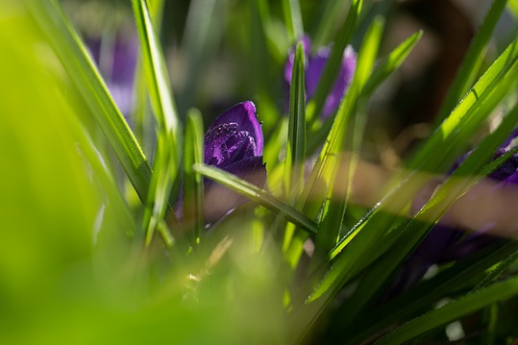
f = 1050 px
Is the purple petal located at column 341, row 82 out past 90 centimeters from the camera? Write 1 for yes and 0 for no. 0
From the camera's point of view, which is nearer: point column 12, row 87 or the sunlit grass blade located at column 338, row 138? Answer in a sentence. Between point column 12, row 87 and the sunlit grass blade located at column 338, row 138, the lens is nearest to point column 12, row 87.
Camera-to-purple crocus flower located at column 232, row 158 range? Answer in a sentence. Seen from the camera, the purple crocus flower located at column 232, row 158 lies at a depth of 30 centimeters.
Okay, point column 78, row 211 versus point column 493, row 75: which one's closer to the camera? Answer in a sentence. Looking at point column 78, row 211 and point column 493, row 75, what sits nearer the lens is point column 78, row 211.
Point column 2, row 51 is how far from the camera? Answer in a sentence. The camera sees point column 2, row 51 at a depth of 20 centimeters.
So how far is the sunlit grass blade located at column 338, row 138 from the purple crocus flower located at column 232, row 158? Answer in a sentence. The 3D distance between the sunlit grass blade located at column 338, row 138 and the purple crocus flower located at column 232, row 158 comes to 3 centimeters.
